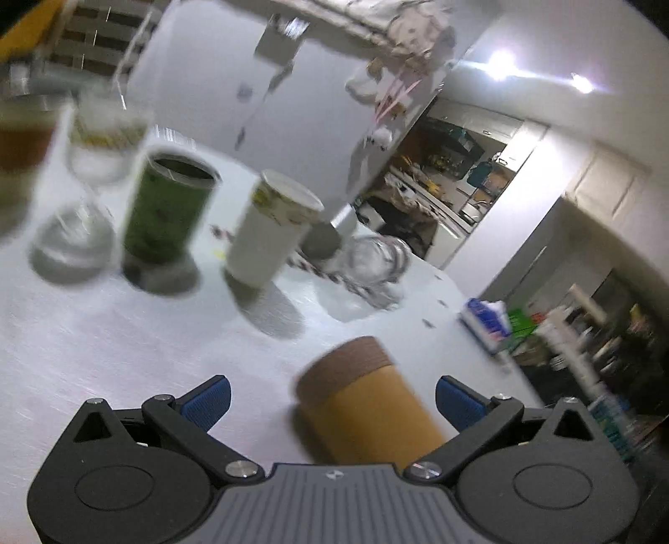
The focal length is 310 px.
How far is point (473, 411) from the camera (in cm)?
10.6
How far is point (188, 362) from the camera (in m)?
0.20
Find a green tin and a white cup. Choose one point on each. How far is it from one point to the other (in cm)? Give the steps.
Green tin: pixel (177, 184), depth ≈ 20.6 cm
White cup: pixel (282, 210), depth ≈ 24.8 cm
Offset across the image ≈ 7.9 cm
Depth offset = 24.8 − 20.6 = 4.2 cm
Distance = √(offset across the image² + depth offset²) = √(7.9² + 4.2²) = 8.9 cm
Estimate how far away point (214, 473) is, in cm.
6.0
